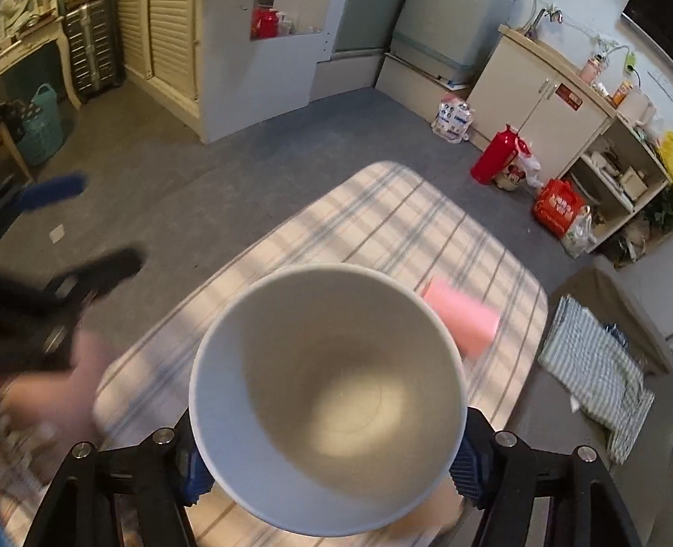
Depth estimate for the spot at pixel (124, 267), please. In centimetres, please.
12.7 centimetres.

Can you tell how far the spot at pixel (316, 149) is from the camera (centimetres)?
128.2 centimetres.

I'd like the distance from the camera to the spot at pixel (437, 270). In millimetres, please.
420 millimetres.

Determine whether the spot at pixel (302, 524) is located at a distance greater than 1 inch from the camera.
Yep.

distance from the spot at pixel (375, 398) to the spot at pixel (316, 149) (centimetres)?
131.2 centimetres.

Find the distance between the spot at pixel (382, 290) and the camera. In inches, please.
3.5 inches.

